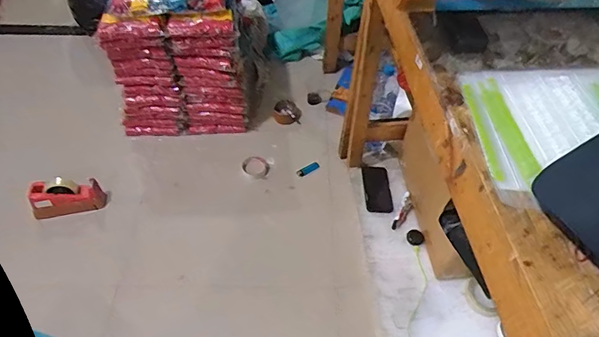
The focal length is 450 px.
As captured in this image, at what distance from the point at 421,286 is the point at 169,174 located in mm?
935

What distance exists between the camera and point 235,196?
4.534ft

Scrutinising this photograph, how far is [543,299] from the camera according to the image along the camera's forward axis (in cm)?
44.3

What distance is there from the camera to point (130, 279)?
3.896 feet

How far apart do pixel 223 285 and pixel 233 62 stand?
0.65 metres

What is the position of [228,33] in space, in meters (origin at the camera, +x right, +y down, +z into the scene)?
(-0.203, -0.385, 1.278)

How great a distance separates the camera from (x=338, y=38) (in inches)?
66.69

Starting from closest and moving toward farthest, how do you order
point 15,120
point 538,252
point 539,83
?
point 538,252 < point 539,83 < point 15,120

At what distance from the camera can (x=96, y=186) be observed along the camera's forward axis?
129.5cm

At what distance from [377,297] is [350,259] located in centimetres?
12.2

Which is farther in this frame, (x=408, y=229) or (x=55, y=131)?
(x=55, y=131)

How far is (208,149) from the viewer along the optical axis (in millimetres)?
1566

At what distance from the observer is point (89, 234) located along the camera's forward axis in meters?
1.21

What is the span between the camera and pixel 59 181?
1256 mm

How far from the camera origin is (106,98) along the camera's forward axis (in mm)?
1368

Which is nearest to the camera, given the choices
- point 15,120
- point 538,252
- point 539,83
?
point 538,252

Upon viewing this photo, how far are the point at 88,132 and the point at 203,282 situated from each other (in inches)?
25.40

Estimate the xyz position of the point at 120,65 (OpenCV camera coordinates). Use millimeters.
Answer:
(-512, -293, 1278)

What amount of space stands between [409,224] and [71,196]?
960 mm

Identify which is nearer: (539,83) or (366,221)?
(539,83)

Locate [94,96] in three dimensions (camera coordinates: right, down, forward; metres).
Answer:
(-0.624, -0.219, 1.362)

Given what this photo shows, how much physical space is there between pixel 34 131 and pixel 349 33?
3.728ft

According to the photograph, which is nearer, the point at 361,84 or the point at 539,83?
the point at 539,83
